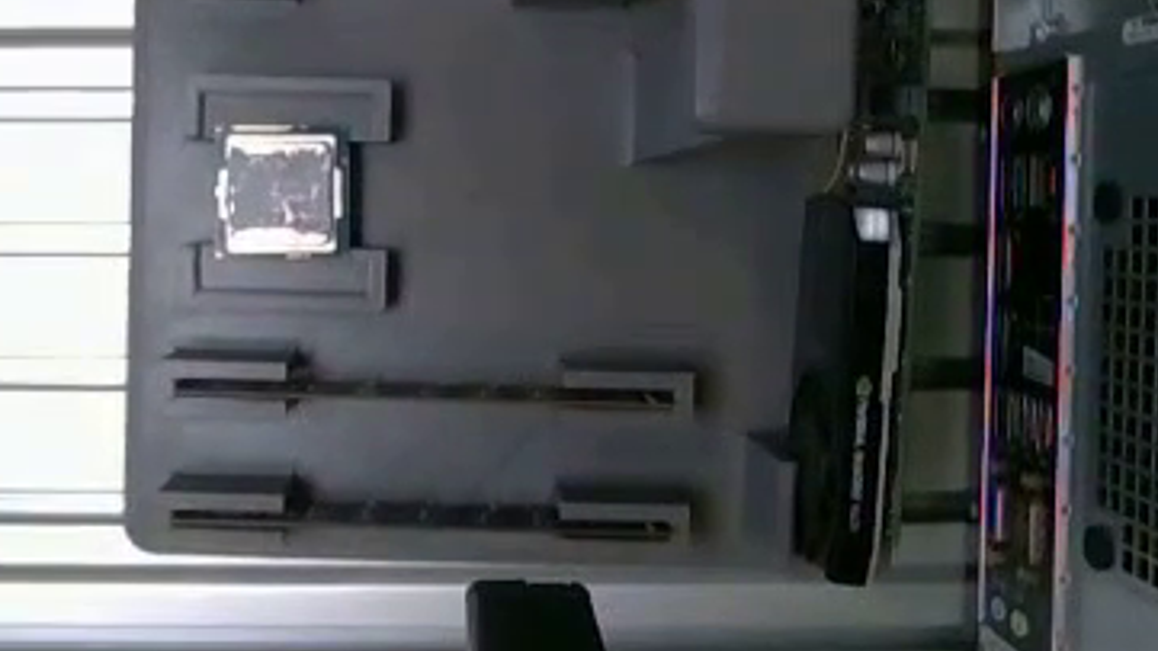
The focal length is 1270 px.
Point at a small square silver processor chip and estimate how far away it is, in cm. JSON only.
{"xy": [280, 194], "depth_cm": 35.0}
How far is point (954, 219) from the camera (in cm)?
37.0
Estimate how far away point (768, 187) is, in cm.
36.1
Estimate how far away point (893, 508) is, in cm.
29.2
